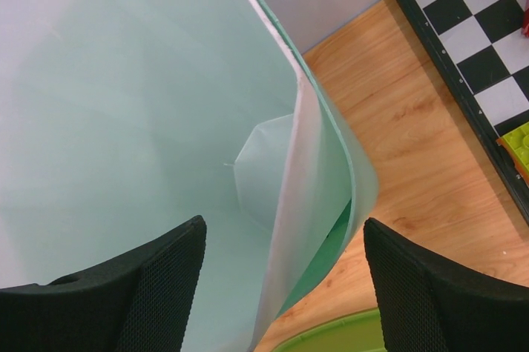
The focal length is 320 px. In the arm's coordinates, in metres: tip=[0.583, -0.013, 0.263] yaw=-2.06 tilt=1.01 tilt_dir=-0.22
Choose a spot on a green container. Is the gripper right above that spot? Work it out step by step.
Green container: pixel (348, 336)
Going straight down, the gripper lands at: (366, 214)
Error right in the picture ~ -0.022 m
Error up in the picture ~ -0.143 m
Picture right, in the arm's axes = (cos(yaw), sin(yaw)) = (cos(-2.06), sin(-2.06)) = (-0.470, -0.883)
Picture up, in the arm's axes = (-sin(yaw), cos(yaw)) = (0.883, -0.470)
Move = error right * picture right + error up * picture up = -0.022 * (-0.470, -0.883) + (-0.143) * (0.883, -0.470) = (-0.116, 0.087) m
New position = tip + move = (0.583, -0.013) + (-0.116, 0.087) = (0.467, 0.074) m
Length of the move = sqrt((-0.116)**2 + 0.087**2) = 0.145 m
Lined up (within 0.02 m)? 0.145 >= 0.02, so no
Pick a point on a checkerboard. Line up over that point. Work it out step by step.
Checkerboard: pixel (518, 77)
Going straight down, the gripper lands at: (366, 214)
Error right in the picture ~ 0.146 m
Error up in the picture ~ 0.132 m
Picture right, in the arm's axes = (cos(yaw), sin(yaw)) = (cos(-2.06), sin(-2.06)) = (-0.470, -0.883)
Picture up, in the arm's axes = (-sin(yaw), cos(yaw)) = (0.883, -0.470)
Move = error right * picture right + error up * picture up = 0.146 * (-0.470, -0.883) + 0.132 * (0.883, -0.470) = (0.048, -0.191) m
New position = tip + move = (0.583, -0.013) + (0.048, -0.191) = (0.631, -0.204) m
Length of the move = sqrt(0.048**2 + (-0.191)**2) = 0.197 m
Lined up already (within 0.02 m)? 0.197 >= 0.02, so no
